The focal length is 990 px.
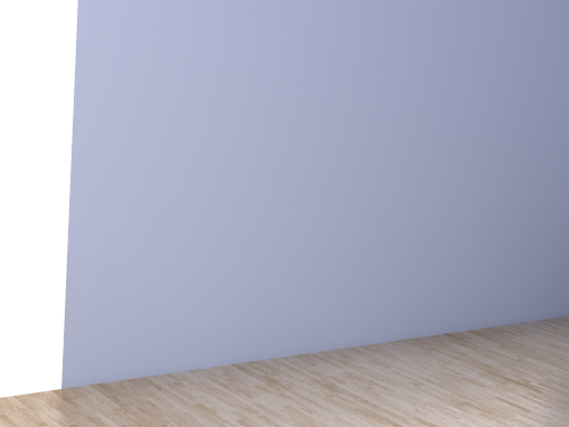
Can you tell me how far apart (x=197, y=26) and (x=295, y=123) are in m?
0.64

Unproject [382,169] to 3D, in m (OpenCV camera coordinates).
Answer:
(0.47, -0.21, 4.74)

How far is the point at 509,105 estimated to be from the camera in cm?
519

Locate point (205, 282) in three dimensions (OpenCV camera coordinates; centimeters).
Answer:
(-34, 29, 427)

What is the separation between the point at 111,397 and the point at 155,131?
1.06m

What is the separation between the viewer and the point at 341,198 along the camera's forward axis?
463 cm

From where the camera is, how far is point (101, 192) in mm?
3918

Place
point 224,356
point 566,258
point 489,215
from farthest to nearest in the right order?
point 566,258
point 489,215
point 224,356

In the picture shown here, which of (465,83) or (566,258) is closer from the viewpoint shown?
(465,83)

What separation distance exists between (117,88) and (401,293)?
73.1 inches

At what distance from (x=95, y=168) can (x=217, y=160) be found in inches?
21.4

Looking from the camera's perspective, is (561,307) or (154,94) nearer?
(154,94)

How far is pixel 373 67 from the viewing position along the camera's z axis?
181 inches

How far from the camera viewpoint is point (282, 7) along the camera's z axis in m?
4.26

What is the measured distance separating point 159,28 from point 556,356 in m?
2.56

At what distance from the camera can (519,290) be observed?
5506mm

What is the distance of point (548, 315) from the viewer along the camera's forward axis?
5.71 m

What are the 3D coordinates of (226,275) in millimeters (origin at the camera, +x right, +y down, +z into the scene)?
(-249, 269, 4324)

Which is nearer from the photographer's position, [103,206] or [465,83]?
[103,206]

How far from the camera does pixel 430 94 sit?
4842 millimetres

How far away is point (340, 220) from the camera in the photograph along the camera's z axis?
183 inches

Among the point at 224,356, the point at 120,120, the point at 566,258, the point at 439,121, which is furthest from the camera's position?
the point at 566,258

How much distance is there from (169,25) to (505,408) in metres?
2.08
